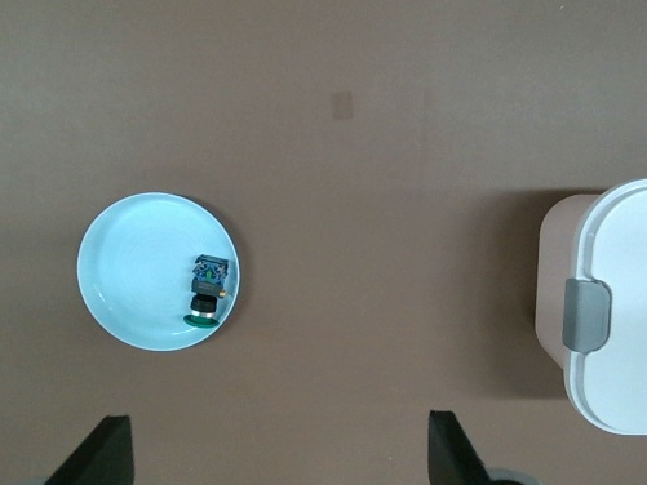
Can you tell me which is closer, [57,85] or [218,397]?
[57,85]

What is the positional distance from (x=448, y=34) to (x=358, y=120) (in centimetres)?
13.6

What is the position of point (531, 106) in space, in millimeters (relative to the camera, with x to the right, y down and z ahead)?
(234, -154, 563)

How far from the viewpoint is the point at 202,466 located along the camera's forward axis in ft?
2.058

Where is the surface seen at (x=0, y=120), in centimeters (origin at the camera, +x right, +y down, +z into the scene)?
(-36.5, -13.8, 55.2)

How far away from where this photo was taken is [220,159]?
565 millimetres

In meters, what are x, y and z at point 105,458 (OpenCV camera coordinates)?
(-0.057, 0.056, 0.130)

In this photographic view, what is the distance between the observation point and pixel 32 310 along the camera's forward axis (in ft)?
1.933

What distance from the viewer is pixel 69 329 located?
0.594 m

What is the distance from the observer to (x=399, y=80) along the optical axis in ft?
1.820

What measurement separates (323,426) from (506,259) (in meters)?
0.301

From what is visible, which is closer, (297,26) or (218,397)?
(297,26)

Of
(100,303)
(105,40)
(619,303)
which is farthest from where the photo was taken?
(100,303)

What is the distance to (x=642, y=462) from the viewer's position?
64.0 cm

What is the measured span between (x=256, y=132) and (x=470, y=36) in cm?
26.0

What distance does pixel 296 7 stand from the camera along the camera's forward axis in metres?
0.539

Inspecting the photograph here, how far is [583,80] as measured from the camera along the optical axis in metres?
0.559

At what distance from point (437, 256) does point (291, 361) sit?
0.215 m

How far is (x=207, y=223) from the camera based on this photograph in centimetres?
57.2

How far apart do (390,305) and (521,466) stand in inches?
10.71

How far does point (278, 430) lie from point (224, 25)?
0.481 m

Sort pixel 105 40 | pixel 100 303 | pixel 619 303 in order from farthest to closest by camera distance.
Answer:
1. pixel 100 303
2. pixel 105 40
3. pixel 619 303
